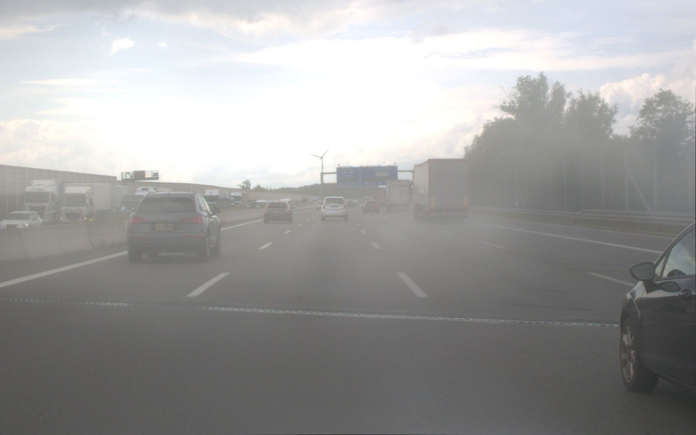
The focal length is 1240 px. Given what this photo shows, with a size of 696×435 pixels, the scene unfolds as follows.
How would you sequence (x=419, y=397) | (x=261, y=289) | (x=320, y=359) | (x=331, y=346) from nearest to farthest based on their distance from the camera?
(x=419, y=397) < (x=320, y=359) < (x=331, y=346) < (x=261, y=289)

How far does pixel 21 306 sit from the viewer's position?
17.6m

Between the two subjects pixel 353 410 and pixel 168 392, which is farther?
pixel 168 392

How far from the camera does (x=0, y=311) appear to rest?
1694 centimetres

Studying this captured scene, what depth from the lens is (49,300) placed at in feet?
61.1

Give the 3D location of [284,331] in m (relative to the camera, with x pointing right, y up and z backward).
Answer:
(-0.71, -1.35, -14.31)

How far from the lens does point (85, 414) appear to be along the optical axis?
8.77 m

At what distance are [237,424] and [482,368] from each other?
3.43 metres

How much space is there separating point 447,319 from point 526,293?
4277mm

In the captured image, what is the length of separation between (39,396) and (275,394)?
1.84 meters

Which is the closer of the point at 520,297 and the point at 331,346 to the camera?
the point at 331,346

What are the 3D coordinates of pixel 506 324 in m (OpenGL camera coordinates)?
(1.93, -1.33, -14.83)

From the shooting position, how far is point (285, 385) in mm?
10158

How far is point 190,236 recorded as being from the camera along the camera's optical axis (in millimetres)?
26810

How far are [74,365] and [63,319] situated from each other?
4.42 meters

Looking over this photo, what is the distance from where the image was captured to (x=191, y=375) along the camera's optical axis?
35.6 ft

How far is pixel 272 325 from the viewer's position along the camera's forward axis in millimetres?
14835

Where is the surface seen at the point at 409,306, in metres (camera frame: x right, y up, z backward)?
(0.90, -1.31, -17.53)

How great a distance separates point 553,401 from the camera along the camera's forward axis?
9.39m

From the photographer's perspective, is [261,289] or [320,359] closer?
[320,359]

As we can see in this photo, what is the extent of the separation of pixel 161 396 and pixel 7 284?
523 inches

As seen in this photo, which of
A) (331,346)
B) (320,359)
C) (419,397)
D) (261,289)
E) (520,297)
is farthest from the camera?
(261,289)

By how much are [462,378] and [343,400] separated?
142cm
